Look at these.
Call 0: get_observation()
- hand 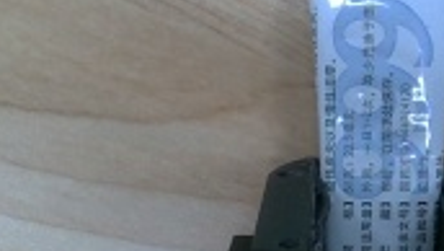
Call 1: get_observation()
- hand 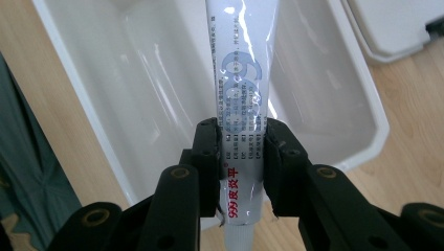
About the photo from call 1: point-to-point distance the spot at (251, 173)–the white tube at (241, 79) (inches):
1.5
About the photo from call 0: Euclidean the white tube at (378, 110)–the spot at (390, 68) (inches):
0.2
